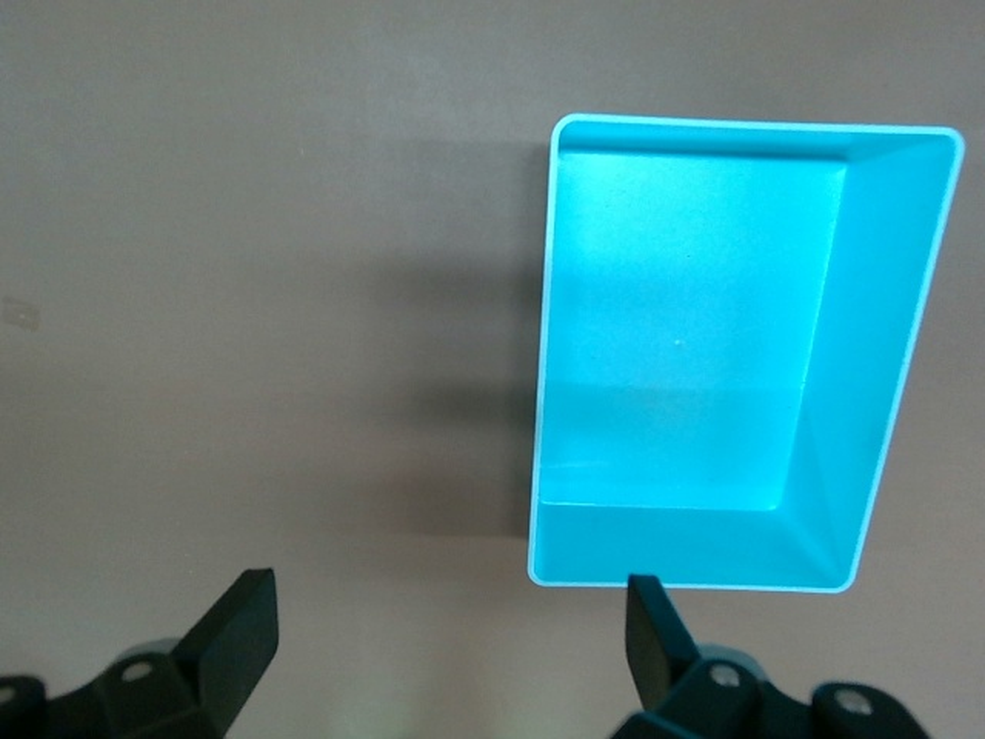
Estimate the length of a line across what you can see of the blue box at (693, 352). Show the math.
Actual size ≈ 25.5 cm
Edges: (540, 345), (907, 364)
Size in pixels = √((907 - 540)² + (364 - 345)²) = 367 px
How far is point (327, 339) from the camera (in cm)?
48.7
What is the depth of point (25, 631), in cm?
57.6
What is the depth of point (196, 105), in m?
0.435
